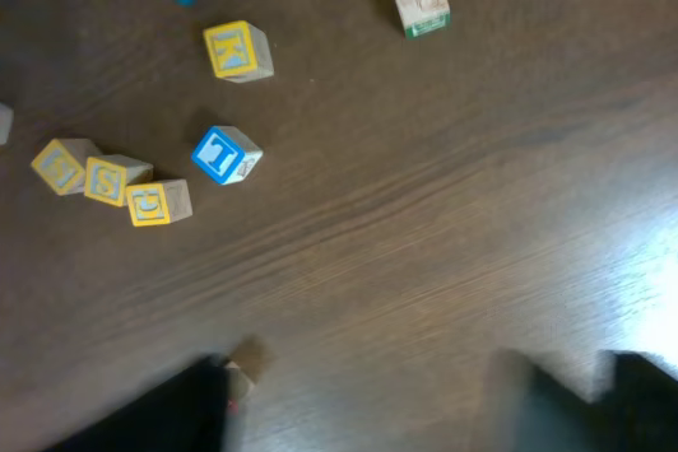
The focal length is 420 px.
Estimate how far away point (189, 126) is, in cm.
31.7
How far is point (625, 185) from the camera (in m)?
0.296
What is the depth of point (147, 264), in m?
0.346
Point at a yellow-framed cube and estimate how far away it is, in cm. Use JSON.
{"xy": [116, 171], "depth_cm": 29.8}
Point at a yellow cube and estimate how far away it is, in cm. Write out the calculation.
Location: (60, 161)
Edges: (48, 184), (90, 141)
Span in the image = sqrt((90 - 48)^2 + (184 - 141)^2) = 60 px
Real span: about 4.3 cm
Depth = focal length * real span / span in the image = 420 * 4.3 / 60 = 30.1 cm
